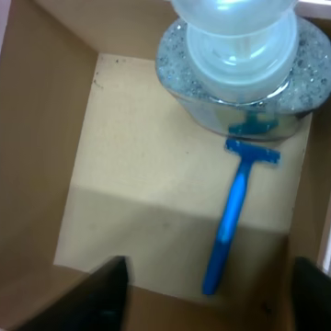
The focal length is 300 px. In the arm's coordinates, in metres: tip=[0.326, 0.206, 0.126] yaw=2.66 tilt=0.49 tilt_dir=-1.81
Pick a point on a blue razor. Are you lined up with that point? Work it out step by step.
Blue razor: pixel (233, 216)
Going straight down, the gripper lands at: (226, 220)
Error right in the picture ~ 0.005 m
Error up in the picture ~ 0.003 m
Picture right, in the arm's axes = (cos(yaw), sin(yaw)) = (cos(2.66), sin(2.66)) = (-0.886, 0.463)
Picture up, in the arm's axes = (-sin(yaw), cos(yaw)) = (-0.463, -0.886)
Move = error right * picture right + error up * picture up = 0.005 * (-0.886, 0.463) + 0.003 * (-0.463, -0.886) = (-0.006, 0.000) m
New position = tip + move = (0.326, 0.206) + (-0.006, 0.000) = (0.320, 0.206) m
Distance to move = sqrt((-0.006)**2 + 0.000**2) = 0.006 m
Lined up (within 0.02 m)? 0.006 < 0.02, so yes
